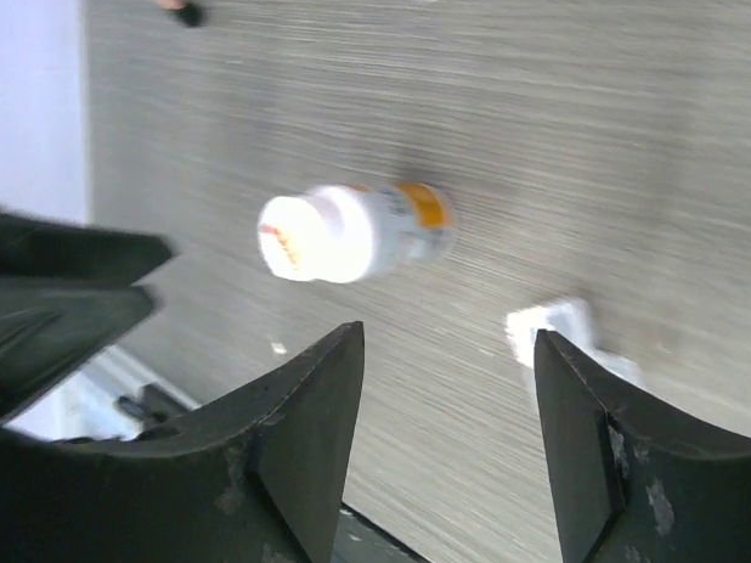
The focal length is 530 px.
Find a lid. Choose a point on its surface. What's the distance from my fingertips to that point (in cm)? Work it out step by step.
Where the fingertips would meet: pixel (444, 340), depth: about 14.9 cm
Lid: pixel (292, 226), depth: about 24.2 cm
Ahead = object depth - fingertip depth = 24.2 - 14.9 = 9.3 cm
Right of the fingertips: about -7.2 cm
Down from the fingertips: about -4.1 cm
Total distance = sqrt(ahead^2 + right^2 + down^2) = sqrt(9.3^2 + (-7.2)^2 + (-4.1)^2) = 12.5 cm
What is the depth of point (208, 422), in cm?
8.0
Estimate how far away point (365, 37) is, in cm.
33.1
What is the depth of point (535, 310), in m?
0.286
